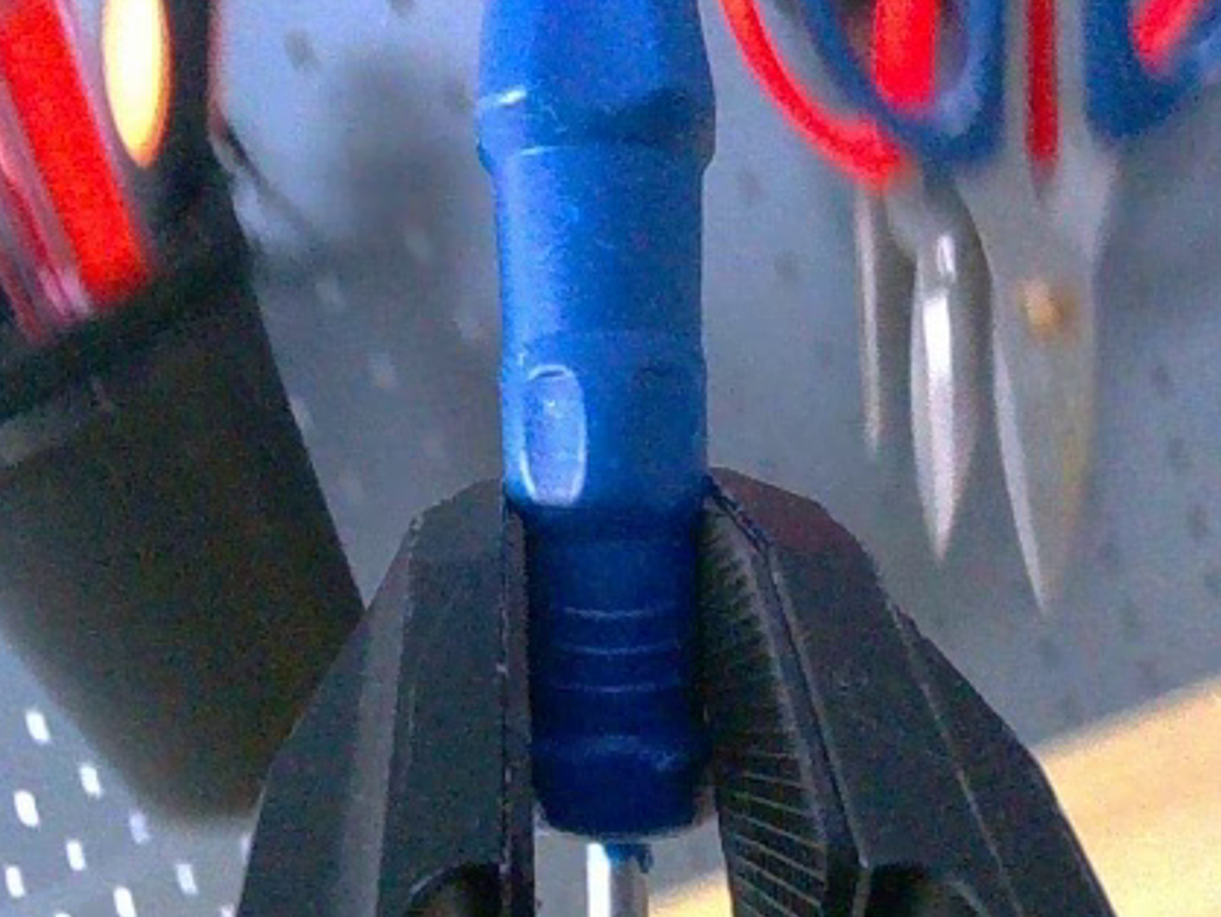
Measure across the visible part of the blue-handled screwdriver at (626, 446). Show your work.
Physical size: about 1.6 cm
Edges: (506, 446), (705, 446)
Size in pixels = 705 - 506 = 199 px
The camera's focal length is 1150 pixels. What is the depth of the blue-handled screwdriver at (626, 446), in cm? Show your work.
Depth = focal length * physical size / size in pixels = 1150 * 1.6 / 199 = 9.2 cm
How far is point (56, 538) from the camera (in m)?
0.21
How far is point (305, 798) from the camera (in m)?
0.07
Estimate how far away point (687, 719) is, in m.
0.09
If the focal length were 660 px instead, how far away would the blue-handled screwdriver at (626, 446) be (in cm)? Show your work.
Depth = focal length * physical size / size in pixels = 660 * 1.6 / 199 = 5.3 cm
